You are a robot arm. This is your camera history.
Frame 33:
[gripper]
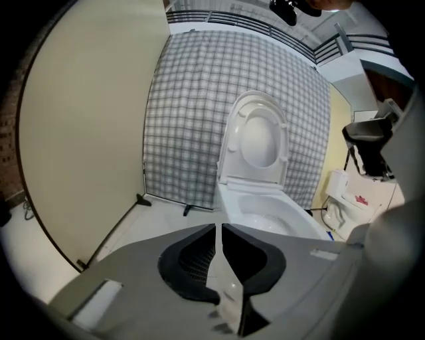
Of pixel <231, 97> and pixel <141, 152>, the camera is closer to pixel <231, 97>.
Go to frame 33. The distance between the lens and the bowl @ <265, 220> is 0.430 m.
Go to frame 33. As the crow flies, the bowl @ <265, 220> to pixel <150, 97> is 1.221 m.
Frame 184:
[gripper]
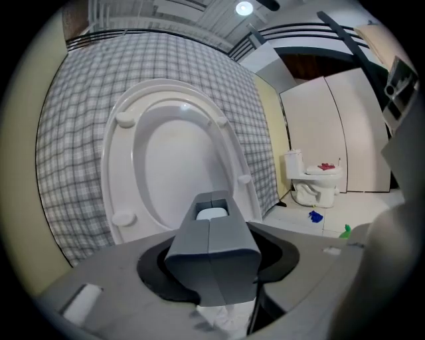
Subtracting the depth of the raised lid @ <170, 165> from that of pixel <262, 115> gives 0.682 m.
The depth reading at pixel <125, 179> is 0.139 m.
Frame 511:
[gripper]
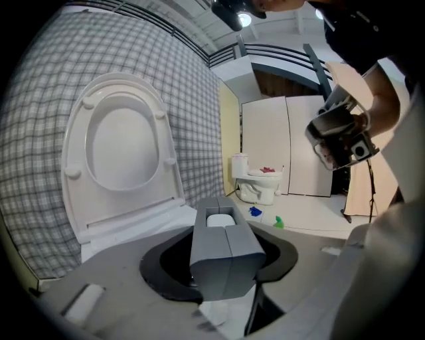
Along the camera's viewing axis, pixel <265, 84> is 1.991 m out.
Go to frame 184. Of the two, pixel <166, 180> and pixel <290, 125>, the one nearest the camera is pixel <166, 180>.
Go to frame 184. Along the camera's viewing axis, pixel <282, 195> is 1.184 m out.
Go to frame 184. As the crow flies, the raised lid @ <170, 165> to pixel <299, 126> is 1.879 m.
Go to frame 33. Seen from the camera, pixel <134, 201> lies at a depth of 0.716 m.
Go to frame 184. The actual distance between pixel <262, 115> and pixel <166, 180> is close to 1.117 m.
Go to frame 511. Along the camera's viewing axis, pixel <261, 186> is 1.179 m out.
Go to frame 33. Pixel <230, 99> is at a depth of 0.633 m.
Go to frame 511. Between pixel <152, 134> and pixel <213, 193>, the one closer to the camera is pixel <152, 134>.
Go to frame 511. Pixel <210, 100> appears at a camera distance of 0.975 m.
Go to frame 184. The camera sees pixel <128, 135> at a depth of 0.152 m.
